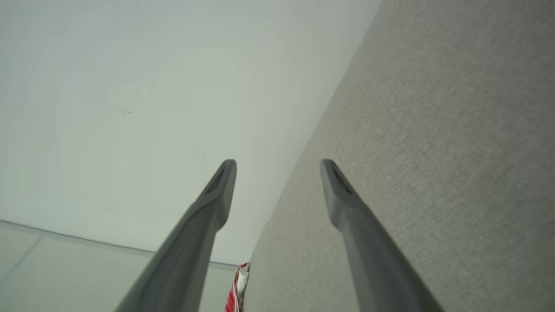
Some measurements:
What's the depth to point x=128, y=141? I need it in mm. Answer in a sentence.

In camera coordinates, point x=128, y=141 has a depth of 677 millimeters.

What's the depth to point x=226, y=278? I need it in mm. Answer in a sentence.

In camera coordinates, point x=226, y=278 has a depth of 1114 millimeters.

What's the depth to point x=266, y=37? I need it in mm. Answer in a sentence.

In camera coordinates, point x=266, y=37 has a depth of 530 millimeters.

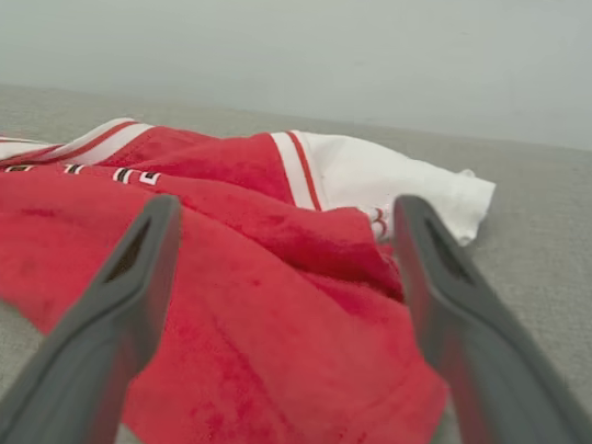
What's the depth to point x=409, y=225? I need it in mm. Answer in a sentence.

In camera coordinates, point x=409, y=225 has a depth of 96 millimeters.

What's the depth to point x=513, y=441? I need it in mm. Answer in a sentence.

In camera coordinates, point x=513, y=441 has a depth of 66 millimeters.

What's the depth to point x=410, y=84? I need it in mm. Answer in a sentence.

In camera coordinates, point x=410, y=84 has a depth of 571 millimeters.

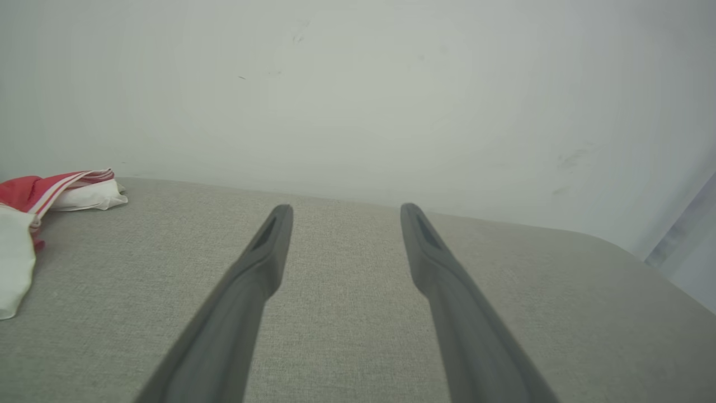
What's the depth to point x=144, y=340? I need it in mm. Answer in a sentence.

In camera coordinates, point x=144, y=340 has a depth of 213 millimeters.

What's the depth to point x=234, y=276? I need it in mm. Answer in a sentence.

In camera coordinates, point x=234, y=276 has a depth of 73 millimeters.

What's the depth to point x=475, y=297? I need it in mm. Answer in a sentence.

In camera coordinates, point x=475, y=297 has a depth of 65 millimeters.

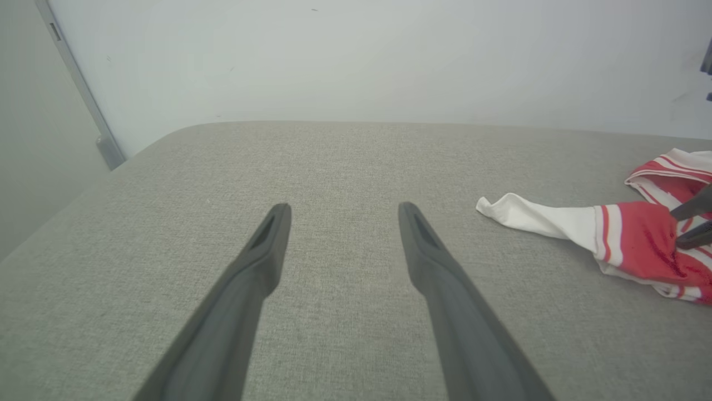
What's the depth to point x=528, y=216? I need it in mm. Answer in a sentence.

In camera coordinates, point x=528, y=216 has a depth of 239 millimeters.

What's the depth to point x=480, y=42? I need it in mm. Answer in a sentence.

In camera coordinates, point x=480, y=42 has a depth of 557 millimeters.

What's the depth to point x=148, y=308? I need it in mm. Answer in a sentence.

In camera coordinates, point x=148, y=308 has a depth of 192 millimeters.

